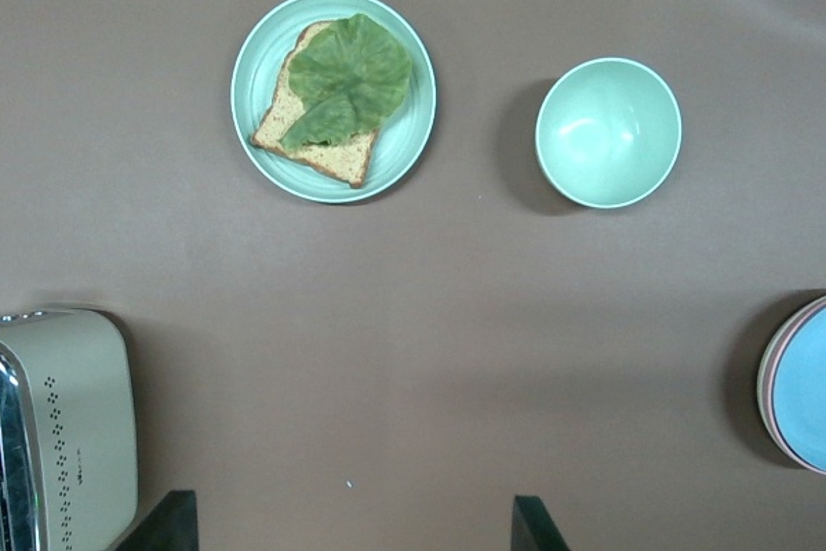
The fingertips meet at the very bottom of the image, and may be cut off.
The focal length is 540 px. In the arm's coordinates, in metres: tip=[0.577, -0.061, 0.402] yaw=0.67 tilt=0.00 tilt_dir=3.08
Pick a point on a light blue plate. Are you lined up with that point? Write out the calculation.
Light blue plate: pixel (404, 136)
Where the gripper would land: (381, 348)
Error right in the image ≈ 0.028 m
Error up in the image ≈ 0.215 m
Image right, in the arm's axes = (cos(yaw), sin(yaw)) = (cos(0.67), sin(0.67)) = (0.784, 0.621)
Image up, in the arm's axes = (-sin(yaw), cos(yaw)) = (-0.621, 0.784)
Move = error right × image right + error up × image up = 0.028 × (0.784, 0.621) + 0.215 × (-0.621, 0.784) = (-0.112, 0.186) m
Goal = tip + move = (0.577, -0.061) + (-0.112, 0.186) = (0.465, 0.125) m
Length of the move = √((-0.112)² + 0.186²) = 0.217 m
Lined up (within 0.02 m)? 0.217 ≥ 0.02, so no
